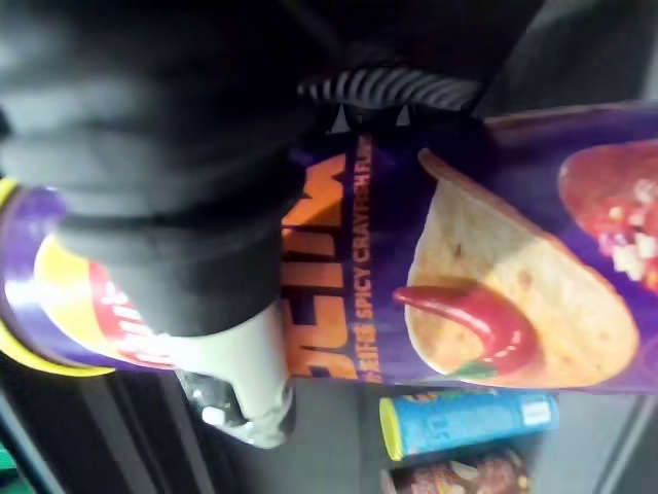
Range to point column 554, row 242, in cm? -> ~6.8 centimeters.
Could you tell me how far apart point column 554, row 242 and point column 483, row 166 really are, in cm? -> ~2.3 centimeters.
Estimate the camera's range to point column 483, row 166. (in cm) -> ~7.4 centimeters.
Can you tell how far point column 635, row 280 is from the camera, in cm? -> ~6.4 centimeters.
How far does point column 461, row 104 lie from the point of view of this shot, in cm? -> ~7.9 centimeters.
